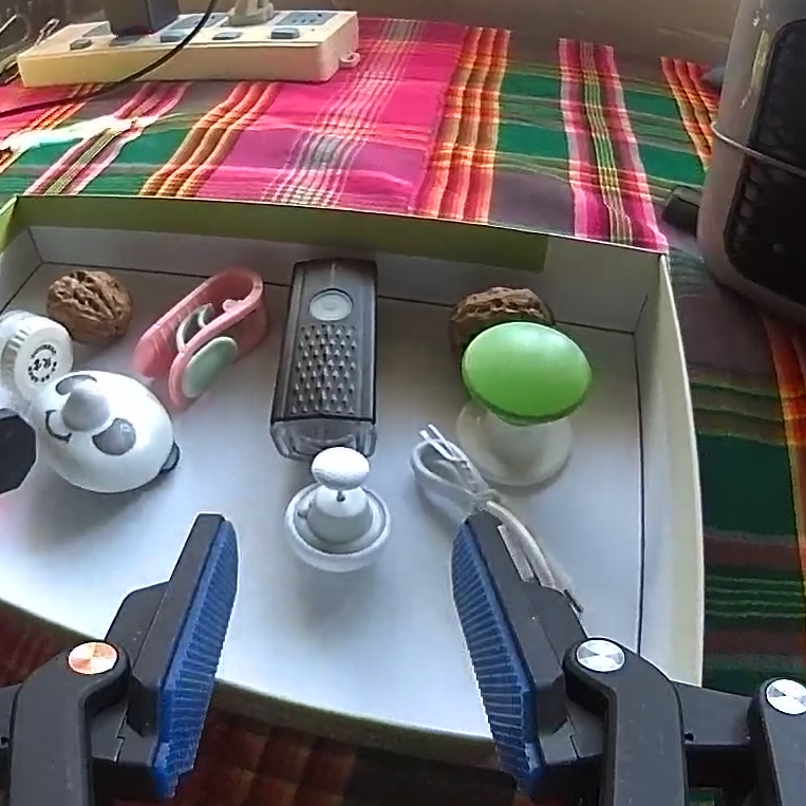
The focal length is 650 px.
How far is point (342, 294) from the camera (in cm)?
19.3
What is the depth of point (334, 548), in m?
0.151
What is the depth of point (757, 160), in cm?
17.2
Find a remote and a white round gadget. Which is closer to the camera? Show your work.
Remote: at (329, 359), depth ≈ 17.5 cm
White round gadget: at (334, 521), depth ≈ 15.0 cm
Depths: 15.0 < 17.5
Closer: white round gadget
